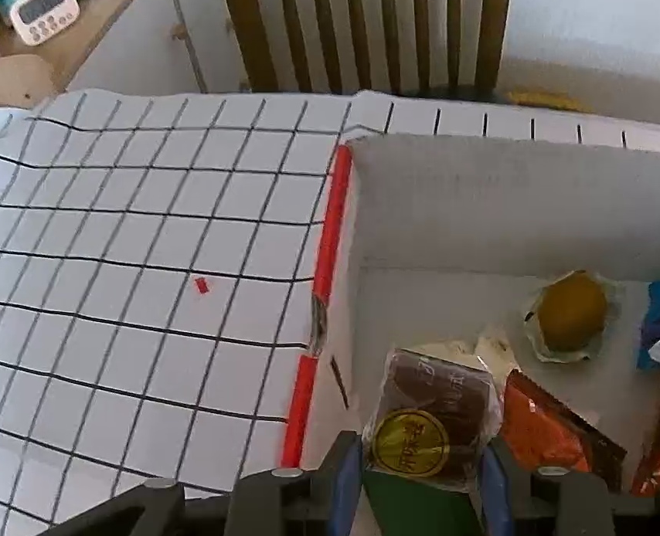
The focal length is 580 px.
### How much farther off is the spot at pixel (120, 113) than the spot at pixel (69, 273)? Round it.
4 inches

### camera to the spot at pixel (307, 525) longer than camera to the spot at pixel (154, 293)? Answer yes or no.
no

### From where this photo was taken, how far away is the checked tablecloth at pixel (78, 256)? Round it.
16 inches

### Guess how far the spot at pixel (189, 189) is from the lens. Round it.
17 inches

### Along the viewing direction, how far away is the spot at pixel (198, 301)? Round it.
15 inches

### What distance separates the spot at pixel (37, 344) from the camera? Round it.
15 inches

